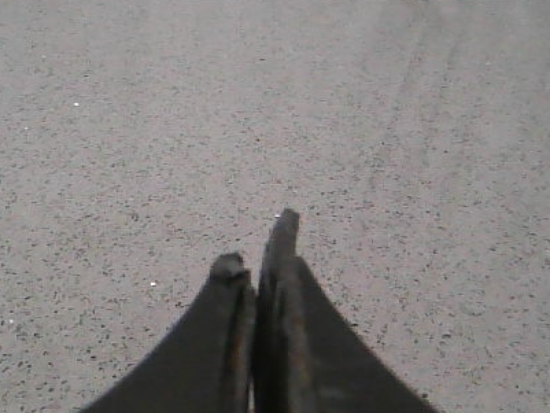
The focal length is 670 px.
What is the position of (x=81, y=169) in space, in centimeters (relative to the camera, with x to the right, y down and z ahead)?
(-13.1, -2.5, 45.5)

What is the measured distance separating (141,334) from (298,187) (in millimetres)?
159

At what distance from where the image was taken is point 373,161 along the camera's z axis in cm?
48.4

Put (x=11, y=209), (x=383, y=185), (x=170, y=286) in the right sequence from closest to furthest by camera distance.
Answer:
(x=170, y=286), (x=11, y=209), (x=383, y=185)

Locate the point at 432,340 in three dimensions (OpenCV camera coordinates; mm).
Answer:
(79, 67, 345)

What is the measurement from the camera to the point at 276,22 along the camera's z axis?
27.97 inches

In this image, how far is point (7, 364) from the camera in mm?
319

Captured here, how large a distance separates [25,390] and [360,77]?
40.3 centimetres

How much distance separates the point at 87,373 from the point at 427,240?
0.209m

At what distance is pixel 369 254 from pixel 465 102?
0.775 ft

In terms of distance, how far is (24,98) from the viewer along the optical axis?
1.762ft

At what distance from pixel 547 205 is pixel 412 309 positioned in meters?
0.148

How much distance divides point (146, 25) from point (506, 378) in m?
0.507

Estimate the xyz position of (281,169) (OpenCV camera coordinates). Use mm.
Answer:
(5, -26, 468)

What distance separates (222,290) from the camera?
107 mm

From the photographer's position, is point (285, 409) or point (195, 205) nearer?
point (285, 409)

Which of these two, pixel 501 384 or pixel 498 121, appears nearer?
pixel 501 384

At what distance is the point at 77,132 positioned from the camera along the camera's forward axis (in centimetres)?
49.6

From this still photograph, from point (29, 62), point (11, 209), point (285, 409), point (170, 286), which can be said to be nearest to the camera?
point (285, 409)

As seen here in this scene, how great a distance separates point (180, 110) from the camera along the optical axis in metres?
0.532

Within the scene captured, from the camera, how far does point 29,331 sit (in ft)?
1.102

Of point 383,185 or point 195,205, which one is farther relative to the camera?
point 383,185

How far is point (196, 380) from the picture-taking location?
0.078m
